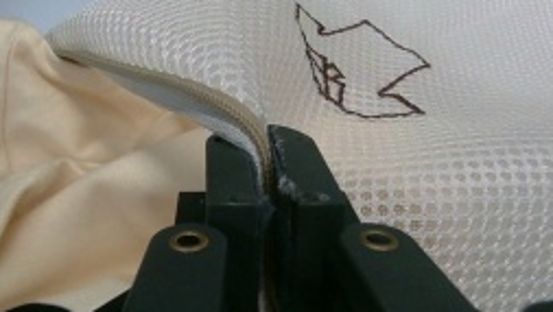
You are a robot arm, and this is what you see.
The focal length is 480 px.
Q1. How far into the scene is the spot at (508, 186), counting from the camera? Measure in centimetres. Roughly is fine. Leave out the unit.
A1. 13

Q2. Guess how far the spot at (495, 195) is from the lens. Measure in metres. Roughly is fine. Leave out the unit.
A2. 0.13

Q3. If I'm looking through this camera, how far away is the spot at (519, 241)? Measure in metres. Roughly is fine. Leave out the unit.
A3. 0.13

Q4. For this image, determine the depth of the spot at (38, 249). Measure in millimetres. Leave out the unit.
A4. 173

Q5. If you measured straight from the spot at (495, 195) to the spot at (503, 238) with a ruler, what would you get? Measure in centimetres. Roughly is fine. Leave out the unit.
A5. 1

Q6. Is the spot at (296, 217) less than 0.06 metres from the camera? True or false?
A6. false

